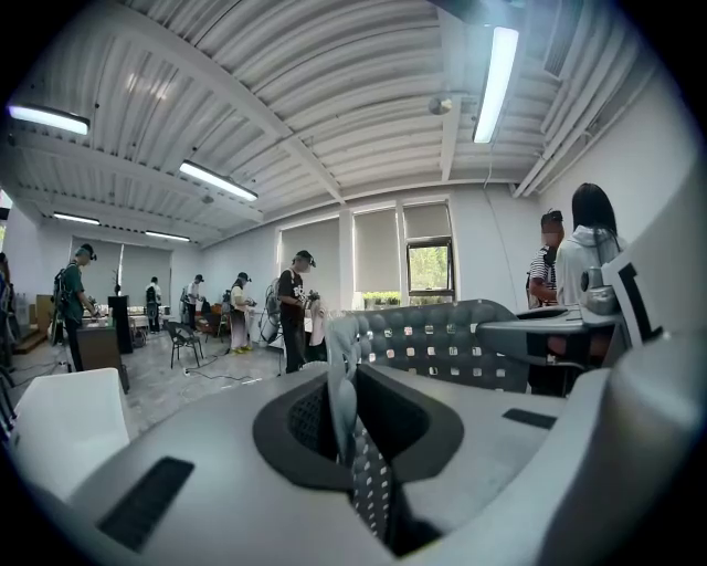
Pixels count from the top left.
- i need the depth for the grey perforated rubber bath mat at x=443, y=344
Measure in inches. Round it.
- 7 in.
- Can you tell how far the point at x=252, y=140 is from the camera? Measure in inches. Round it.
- 58 in.
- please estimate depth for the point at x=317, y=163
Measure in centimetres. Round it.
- 196 cm.
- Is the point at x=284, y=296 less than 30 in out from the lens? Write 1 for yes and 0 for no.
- 0
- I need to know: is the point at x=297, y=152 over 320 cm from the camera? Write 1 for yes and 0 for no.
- 0
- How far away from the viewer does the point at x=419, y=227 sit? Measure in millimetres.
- 2558 mm.
